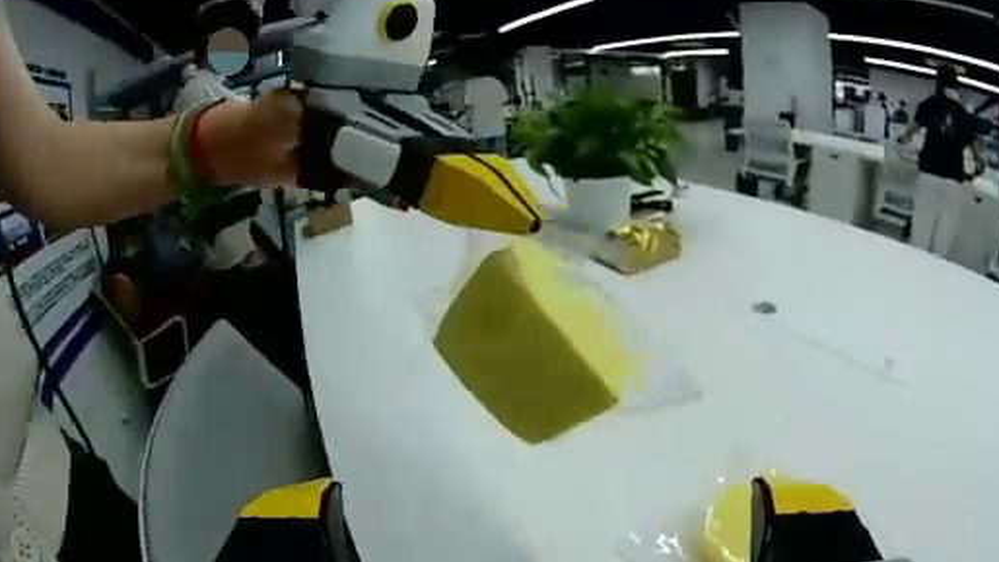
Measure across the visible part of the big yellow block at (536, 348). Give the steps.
Physical size: about 8.6 cm
Endpoints: (470, 276), (598, 414)
Size in pixels = sqrt((598 - 470)^2 + (414 - 276)^2) = 188 px
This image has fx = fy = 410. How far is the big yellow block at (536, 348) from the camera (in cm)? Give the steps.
Distance = focal length * physical size / size in pixels = 410 * 8.6 / 188 = 18.8 cm
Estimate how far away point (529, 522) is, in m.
0.315
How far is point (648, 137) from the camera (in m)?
0.788
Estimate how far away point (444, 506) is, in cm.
33.3
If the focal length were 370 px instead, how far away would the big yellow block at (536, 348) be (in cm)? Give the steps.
Distance = focal length * physical size / size in pixels = 370 * 8.6 / 188 = 16.9 cm
